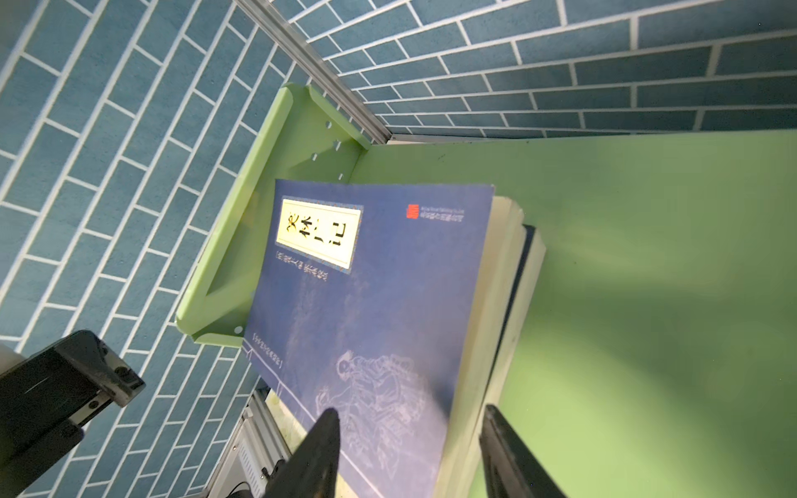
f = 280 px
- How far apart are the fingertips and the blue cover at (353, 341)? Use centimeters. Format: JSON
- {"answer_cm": 5.8}
